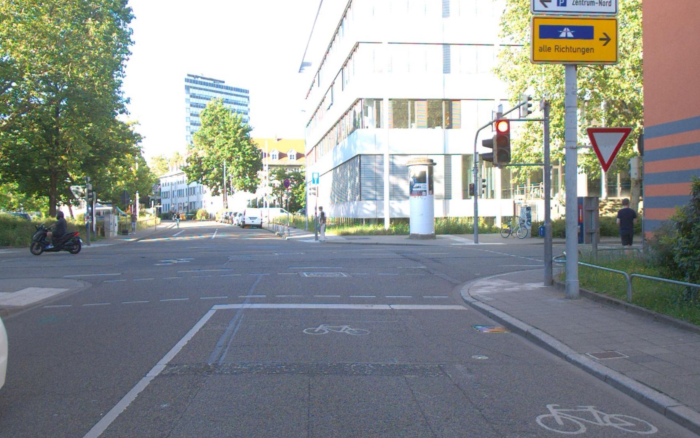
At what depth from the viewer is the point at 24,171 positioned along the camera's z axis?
4630 cm

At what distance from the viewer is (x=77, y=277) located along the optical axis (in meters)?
17.4

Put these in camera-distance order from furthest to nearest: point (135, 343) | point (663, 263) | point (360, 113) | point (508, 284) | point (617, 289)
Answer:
point (360, 113)
point (508, 284)
point (663, 263)
point (617, 289)
point (135, 343)

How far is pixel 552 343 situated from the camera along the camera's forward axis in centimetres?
820

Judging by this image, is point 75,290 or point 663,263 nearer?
point 663,263

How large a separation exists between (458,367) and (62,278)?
13.6 metres

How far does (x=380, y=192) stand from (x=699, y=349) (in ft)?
132

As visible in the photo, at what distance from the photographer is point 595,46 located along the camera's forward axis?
441 inches

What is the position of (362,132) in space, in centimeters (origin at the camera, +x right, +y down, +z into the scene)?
(85, -580, 4695)

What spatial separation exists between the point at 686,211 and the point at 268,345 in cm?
620

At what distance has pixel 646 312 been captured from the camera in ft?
30.9

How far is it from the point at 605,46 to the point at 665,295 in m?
4.08

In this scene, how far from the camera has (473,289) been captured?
13803mm

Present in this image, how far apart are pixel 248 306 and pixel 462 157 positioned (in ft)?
127

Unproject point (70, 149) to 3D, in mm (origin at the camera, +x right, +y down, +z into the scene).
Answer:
(-16136, -3793, 38512)

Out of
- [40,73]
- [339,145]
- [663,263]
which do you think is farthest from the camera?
[339,145]

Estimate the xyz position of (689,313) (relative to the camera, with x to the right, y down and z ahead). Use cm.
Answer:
(438, 116, 874)

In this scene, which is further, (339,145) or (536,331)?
(339,145)

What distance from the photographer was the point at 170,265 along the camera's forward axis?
20.1 m

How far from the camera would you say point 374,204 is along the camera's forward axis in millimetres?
47117

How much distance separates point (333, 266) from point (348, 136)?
3515 cm

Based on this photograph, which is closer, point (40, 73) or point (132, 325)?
point (132, 325)

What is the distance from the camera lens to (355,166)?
49.1 m
